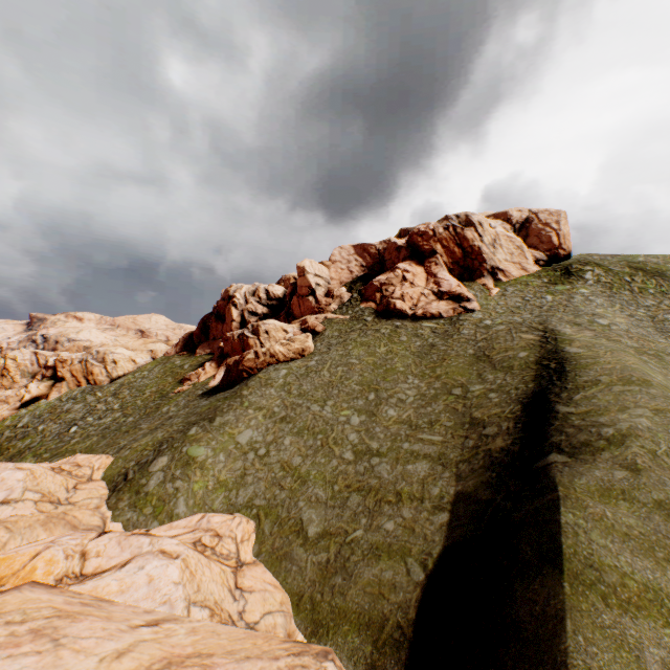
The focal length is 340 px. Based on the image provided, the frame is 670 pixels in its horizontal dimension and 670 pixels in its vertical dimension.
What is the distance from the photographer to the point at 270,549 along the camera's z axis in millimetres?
18250

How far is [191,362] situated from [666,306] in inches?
2431

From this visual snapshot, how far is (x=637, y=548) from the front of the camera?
10.1 metres

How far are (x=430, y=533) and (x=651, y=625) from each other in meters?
8.67

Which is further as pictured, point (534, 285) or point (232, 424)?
point (534, 285)

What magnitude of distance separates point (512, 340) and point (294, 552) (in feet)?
85.4

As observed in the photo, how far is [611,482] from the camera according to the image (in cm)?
1240

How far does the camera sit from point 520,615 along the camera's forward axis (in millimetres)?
9633

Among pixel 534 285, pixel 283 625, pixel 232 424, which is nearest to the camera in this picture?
pixel 283 625

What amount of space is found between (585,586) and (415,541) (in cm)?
795

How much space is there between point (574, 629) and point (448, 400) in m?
18.2

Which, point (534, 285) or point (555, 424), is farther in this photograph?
point (534, 285)

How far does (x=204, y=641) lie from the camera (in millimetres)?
9188

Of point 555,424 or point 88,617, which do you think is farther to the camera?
point 555,424

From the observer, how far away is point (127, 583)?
502 inches

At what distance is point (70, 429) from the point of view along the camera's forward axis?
137ft

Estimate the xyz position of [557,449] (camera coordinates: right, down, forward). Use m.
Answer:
(10.18, 5.25, 15.33)

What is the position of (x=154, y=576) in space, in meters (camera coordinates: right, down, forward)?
(-7.05, 9.42, 13.08)

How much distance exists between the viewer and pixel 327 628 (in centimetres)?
1361

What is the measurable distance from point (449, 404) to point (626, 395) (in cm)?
1076

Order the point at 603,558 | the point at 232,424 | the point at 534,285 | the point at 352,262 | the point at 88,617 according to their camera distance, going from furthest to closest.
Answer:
1. the point at 352,262
2. the point at 534,285
3. the point at 232,424
4. the point at 603,558
5. the point at 88,617

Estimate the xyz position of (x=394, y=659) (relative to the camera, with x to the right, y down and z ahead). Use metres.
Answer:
(2.06, 11.27, 11.66)

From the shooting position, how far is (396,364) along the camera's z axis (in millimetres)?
33406
